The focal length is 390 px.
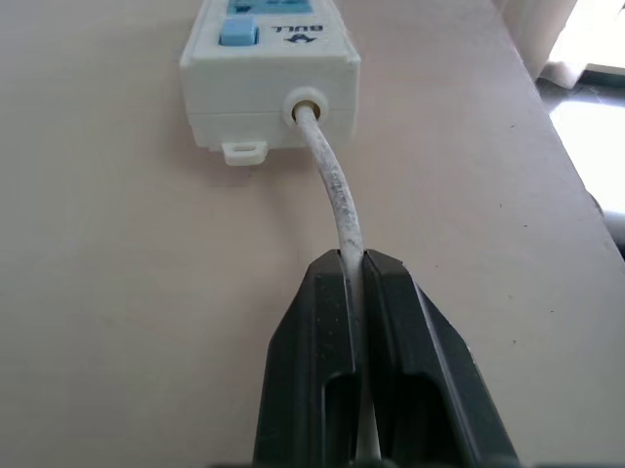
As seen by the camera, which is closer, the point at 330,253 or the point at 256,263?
the point at 330,253

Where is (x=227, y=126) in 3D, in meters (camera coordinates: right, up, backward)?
(-0.030, 0.039, -0.135)

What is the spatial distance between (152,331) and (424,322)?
7.2 centimetres

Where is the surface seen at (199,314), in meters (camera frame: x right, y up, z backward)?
(-0.031, -0.022, -0.105)

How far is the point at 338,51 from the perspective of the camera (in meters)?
0.127

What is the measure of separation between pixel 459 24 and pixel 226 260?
0.242 meters

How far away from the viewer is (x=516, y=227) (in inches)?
5.49

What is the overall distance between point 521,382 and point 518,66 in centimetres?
20.5

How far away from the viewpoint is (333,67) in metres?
0.127

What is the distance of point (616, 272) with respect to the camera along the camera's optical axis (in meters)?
0.133

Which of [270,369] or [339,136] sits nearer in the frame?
[270,369]

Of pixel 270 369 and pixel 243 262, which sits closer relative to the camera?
pixel 270 369

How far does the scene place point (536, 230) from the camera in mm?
140

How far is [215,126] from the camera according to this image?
135 mm

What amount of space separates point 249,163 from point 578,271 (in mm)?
119

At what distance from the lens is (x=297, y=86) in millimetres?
130

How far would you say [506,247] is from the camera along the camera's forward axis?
133 mm

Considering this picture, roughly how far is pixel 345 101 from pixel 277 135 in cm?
2.6

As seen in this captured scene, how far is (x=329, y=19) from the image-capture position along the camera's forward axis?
14.8cm

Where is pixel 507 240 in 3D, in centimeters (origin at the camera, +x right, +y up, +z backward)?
(6.9, -0.2, -13.5)

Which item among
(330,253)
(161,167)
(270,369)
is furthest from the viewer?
(161,167)

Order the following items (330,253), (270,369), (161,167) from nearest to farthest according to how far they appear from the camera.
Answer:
(270,369), (330,253), (161,167)

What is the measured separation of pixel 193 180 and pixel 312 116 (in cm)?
5.1
